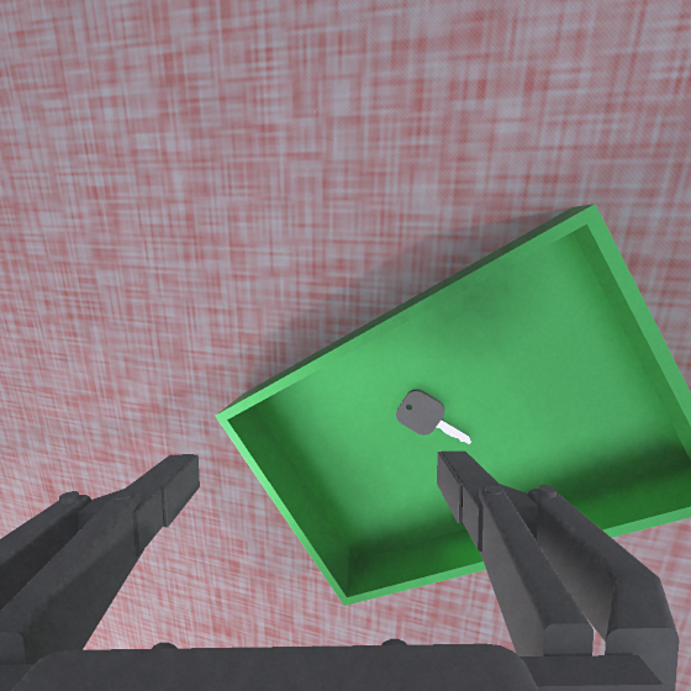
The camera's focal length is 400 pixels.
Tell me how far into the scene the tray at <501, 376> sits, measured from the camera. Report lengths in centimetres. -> approximately 22.6cm
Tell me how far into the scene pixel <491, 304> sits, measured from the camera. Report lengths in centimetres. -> approximately 21.6cm
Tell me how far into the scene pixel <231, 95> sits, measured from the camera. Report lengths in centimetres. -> approximately 22.3cm
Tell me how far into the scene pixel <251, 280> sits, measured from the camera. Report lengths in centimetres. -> approximately 25.3cm
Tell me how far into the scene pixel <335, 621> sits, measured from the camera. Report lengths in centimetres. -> approximately 32.1cm
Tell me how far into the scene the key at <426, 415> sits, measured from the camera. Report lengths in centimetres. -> approximately 24.1cm
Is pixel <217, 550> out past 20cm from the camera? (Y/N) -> Y
